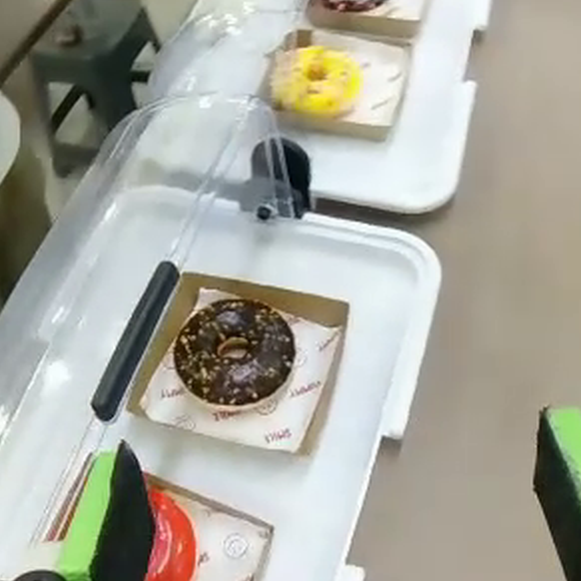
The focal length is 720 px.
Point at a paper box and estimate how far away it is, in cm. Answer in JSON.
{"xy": [286, 422], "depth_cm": 53.3}
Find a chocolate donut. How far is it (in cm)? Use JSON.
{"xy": [232, 350], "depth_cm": 55.6}
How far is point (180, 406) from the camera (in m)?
0.545
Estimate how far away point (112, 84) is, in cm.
169.4
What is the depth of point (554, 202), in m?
0.641
